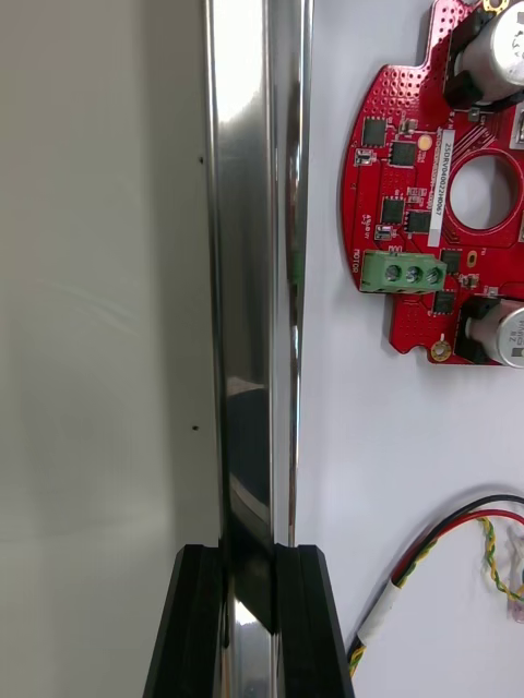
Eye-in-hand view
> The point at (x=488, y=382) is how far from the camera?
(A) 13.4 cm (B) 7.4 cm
A
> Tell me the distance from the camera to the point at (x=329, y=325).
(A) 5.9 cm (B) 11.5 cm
B
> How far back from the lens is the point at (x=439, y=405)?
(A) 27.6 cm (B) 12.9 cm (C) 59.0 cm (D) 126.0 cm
B
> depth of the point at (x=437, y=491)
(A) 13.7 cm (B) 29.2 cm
A
